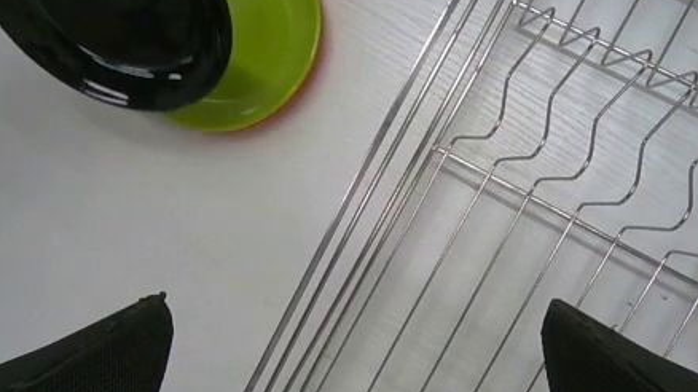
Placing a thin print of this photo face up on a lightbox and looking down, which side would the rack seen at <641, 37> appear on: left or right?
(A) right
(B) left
(A) right

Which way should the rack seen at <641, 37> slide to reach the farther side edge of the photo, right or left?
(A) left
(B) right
(A) left

